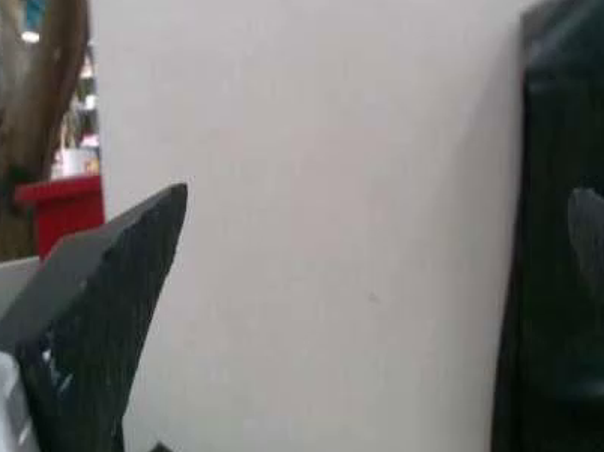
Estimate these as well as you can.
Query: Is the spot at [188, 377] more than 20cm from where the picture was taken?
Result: yep
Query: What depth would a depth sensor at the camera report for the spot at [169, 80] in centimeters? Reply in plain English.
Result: The spot at [169, 80] sits about 48.1cm away.
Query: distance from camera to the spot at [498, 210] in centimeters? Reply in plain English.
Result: Its depth is about 47.0cm.
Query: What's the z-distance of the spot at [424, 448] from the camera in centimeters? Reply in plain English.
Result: The depth is 51.4cm.
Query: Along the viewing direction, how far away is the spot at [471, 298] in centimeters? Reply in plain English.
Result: It's about 48.5cm away.
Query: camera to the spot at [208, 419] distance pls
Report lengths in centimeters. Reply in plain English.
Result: Maybe 53.3cm.
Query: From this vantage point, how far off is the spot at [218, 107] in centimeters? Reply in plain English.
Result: Roughly 48.1cm.
